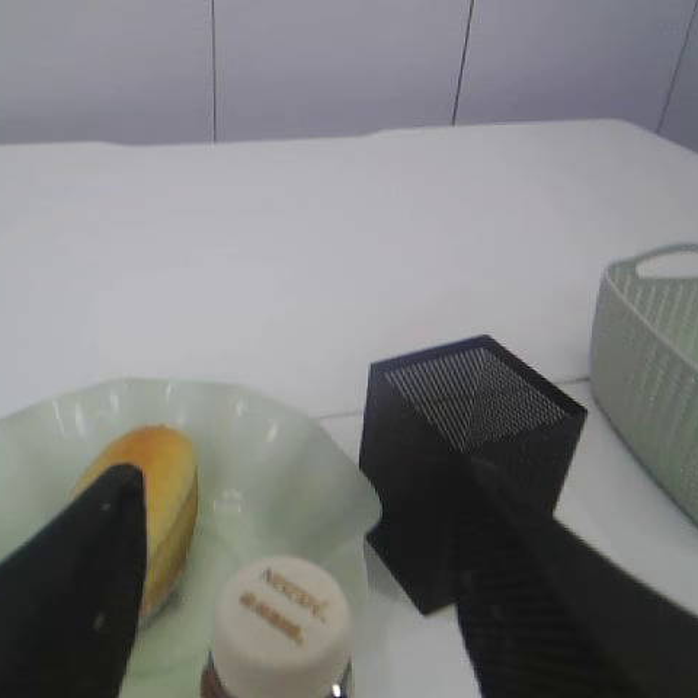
<question>In relation to the white cap at 279,646, is the bread right or left in the image?</question>
<answer>left</answer>
<question>In the photo, is the bread right or left of the plate at 279,490?</question>
<answer>left</answer>
<question>Suppose the bread doesn't move. Would the white cap at 279,646 have to travel farther from the camera or closer to the camera to reach it?</question>
<answer>farther</answer>
<question>For the gripper to move toward the white cap at 279,646, is the correct image-space direction up or down?</question>
<answer>down</answer>
<question>To end up at the white cap at 279,646, does the plate at 279,490 have to move farther from the camera or closer to it?</question>
<answer>closer</answer>
